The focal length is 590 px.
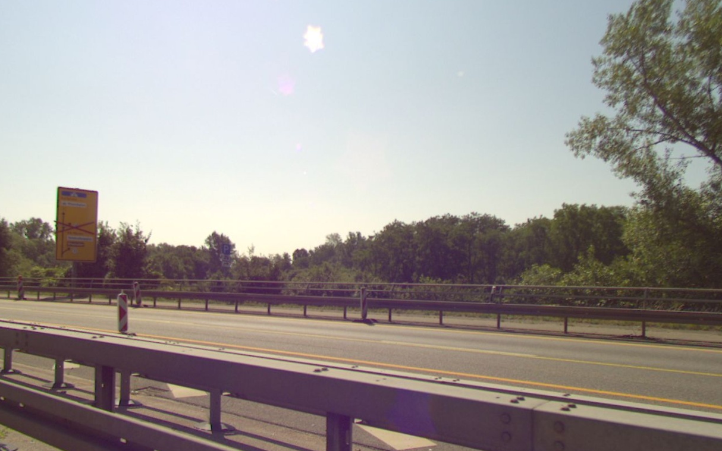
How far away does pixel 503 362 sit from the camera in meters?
12.0

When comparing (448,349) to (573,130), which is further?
(573,130)

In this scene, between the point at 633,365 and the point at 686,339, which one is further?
the point at 686,339

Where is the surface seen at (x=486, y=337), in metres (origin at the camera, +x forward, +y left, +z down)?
(15.96, -3.29, 2.92)

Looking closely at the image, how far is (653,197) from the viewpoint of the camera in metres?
21.4

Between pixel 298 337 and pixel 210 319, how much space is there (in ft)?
20.2

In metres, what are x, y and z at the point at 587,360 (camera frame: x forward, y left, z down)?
(12.17, -4.53, 2.67)

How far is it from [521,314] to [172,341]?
32.5 feet

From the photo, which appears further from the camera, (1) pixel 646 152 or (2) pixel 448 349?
(1) pixel 646 152

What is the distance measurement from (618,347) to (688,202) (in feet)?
30.5

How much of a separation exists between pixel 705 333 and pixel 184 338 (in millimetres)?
14306

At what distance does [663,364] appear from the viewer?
39.4 feet

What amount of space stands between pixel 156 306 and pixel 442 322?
50.2 ft

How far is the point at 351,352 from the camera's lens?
13282 mm

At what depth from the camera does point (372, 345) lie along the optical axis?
14.3 meters

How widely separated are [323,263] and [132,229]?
1628 centimetres

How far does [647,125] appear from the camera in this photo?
22.6 meters

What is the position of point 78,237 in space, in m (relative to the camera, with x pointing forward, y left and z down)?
(41.43, 20.40, 0.86)

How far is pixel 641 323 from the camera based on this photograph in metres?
19.1

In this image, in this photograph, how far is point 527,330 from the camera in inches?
708

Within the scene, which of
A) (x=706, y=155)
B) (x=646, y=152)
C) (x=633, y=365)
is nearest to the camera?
(x=633, y=365)

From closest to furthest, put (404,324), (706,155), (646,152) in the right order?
(404,324) → (706,155) → (646,152)

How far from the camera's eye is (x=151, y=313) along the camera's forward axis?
932 inches
